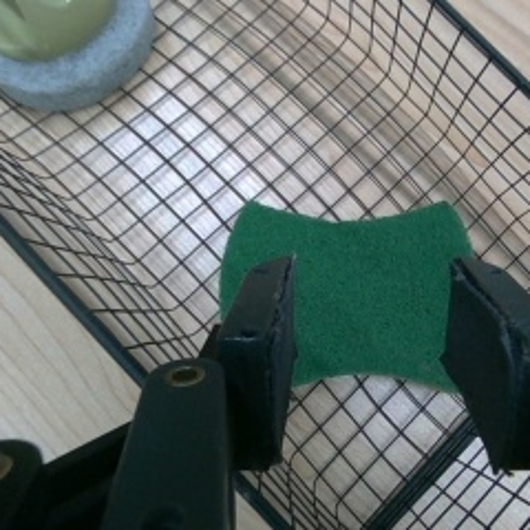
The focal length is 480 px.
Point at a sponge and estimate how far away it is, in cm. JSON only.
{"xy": [374, 263], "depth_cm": 18.4}
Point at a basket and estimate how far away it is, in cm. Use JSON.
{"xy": [334, 109], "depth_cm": 22.6}
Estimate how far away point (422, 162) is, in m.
0.224
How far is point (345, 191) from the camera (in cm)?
21.8
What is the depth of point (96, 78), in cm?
20.2
